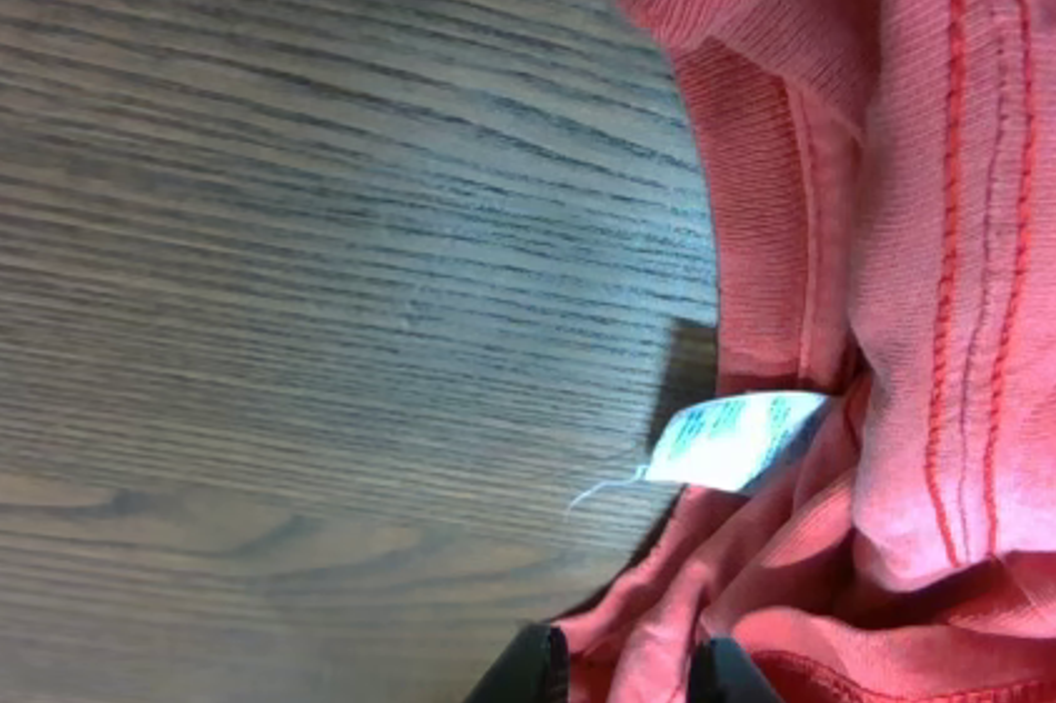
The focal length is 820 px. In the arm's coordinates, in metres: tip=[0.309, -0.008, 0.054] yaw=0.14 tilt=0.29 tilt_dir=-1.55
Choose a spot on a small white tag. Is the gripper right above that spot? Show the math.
Small white tag: at (739, 436)
Going straight down, the gripper lands at: (643, 326)
Gap right in the image ≈ 0.019 m
Gap up in the image ≈ -0.022 m
Image right, in the arm's axes = (cos(yaw), sin(yaw)) = (cos(0.14), sin(0.14)) = (0.990, 0.140)
Image up, in the arm's axes = (-sin(yaw), cos(yaw)) = (-0.140, 0.990)
Move = gap right × image right + gap up × image up = 0.019 × (0.990, 0.140) + (-0.022) × (-0.140, 0.990) = (0.022, -0.019) m
Goal = tip + move = (0.309, -0.008) + (0.022, -0.019) = (0.331, -0.027) m
Length of the move = √(0.022² + (-0.019)²) = 0.029 m
Lined up (within 0.02 m)? 0.029 ≥ 0.02, so no
